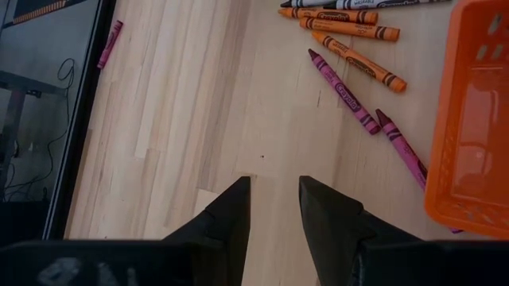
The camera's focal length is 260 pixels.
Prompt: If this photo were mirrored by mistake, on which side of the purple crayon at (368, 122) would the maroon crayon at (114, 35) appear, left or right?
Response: right

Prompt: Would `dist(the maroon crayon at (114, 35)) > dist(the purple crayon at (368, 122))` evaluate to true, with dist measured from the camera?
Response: yes

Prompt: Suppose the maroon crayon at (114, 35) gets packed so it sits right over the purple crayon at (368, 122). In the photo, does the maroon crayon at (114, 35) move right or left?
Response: right

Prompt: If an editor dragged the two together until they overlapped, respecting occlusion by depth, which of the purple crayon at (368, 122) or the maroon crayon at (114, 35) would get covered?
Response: the maroon crayon

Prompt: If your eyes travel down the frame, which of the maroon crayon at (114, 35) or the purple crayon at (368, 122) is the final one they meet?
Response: the purple crayon

